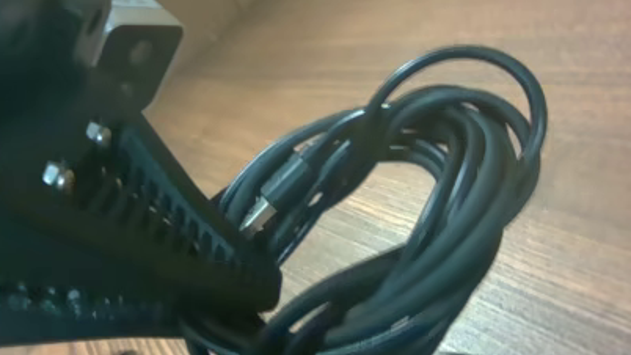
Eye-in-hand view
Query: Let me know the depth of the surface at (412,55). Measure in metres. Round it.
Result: Somewhere near 0.48 m.
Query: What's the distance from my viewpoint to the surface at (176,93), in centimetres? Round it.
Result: Somewhere near 75 cm.
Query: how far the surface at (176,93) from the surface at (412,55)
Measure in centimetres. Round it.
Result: Looks like 40 cm.
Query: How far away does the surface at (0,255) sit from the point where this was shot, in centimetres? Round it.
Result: About 10 cm from the camera.
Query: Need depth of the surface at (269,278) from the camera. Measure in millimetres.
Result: 138 mm.
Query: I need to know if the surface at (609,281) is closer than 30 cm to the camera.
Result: yes
